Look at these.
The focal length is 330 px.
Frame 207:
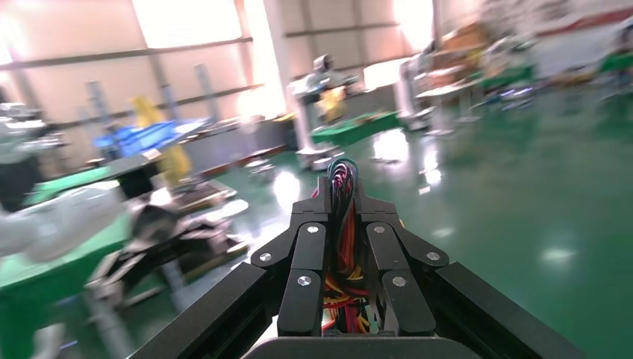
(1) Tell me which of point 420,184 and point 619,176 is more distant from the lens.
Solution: point 420,184
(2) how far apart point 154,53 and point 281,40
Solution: about 1.62 metres
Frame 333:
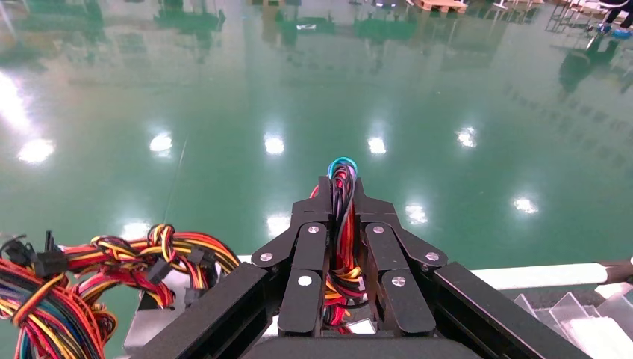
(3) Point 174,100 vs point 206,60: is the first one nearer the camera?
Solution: yep
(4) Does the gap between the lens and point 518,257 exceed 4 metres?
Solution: nope
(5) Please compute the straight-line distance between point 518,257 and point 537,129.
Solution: about 1.40 metres
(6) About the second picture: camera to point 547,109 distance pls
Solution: about 2.73 metres
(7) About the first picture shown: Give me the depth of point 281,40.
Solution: about 4.41 metres
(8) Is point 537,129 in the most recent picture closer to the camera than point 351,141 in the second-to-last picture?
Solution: yep
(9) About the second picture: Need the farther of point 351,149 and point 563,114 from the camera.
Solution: point 563,114
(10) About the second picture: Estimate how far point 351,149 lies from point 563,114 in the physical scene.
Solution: about 1.97 metres
